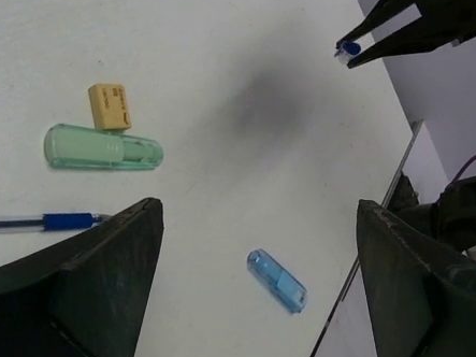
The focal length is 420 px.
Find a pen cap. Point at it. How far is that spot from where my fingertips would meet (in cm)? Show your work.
Where the fingertips would meet: pixel (257, 208), depth ~ 14.9 cm
Pen cap: pixel (71, 146), depth ~ 26.7 cm
Ahead = object depth - fingertip depth = 26.7 - 14.9 = 11.8 cm
Right of the fingertips ~ -12.2 cm
Down from the fingertips ~ -2.6 cm
Total distance = sqrt(ahead**2 + right**2 + down**2) = sqrt(11.8**2 + (-12.2)**2 + (-2.6)**2) = 17.2 cm
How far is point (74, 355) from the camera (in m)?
0.09
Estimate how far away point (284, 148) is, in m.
0.47
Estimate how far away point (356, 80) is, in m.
0.64
